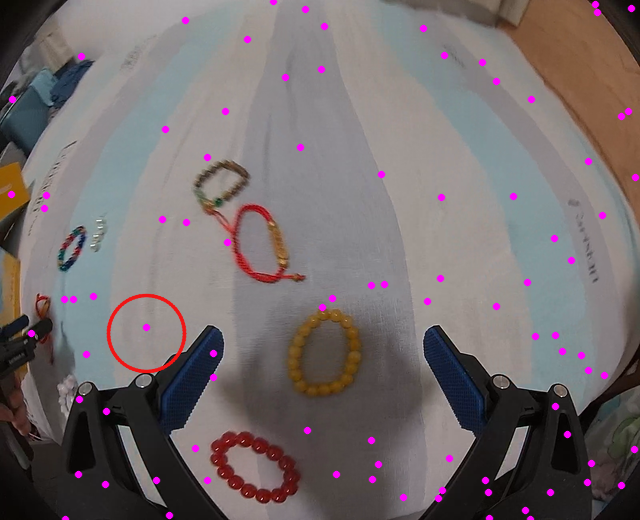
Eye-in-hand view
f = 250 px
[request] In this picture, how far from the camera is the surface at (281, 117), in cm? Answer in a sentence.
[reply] The surface at (281, 117) lies at roughly 27.6 centimetres from the camera.
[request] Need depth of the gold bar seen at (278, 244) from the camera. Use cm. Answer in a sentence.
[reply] The distance between the lens and the gold bar seen at (278, 244) is 20.9 centimetres.
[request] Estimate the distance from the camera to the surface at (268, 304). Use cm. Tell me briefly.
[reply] The surface at (268, 304) is at a depth of 19.1 centimetres.
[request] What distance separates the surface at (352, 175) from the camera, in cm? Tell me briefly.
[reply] The surface at (352, 175) sits 23.9 centimetres from the camera.
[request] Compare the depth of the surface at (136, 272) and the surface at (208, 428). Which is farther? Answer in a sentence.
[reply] Comparing how far the surface at (136, 272) and the surface at (208, 428) are from the camera, the farther is the surface at (136, 272).
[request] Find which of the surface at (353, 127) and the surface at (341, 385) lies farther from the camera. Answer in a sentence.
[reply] Of the surface at (353, 127) and the surface at (341, 385), the camera is farther from the surface at (353, 127).
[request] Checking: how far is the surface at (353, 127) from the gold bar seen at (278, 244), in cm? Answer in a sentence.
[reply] The segment joining the surface at (353, 127) and the gold bar seen at (278, 244) has a length of 17.7 centimetres.
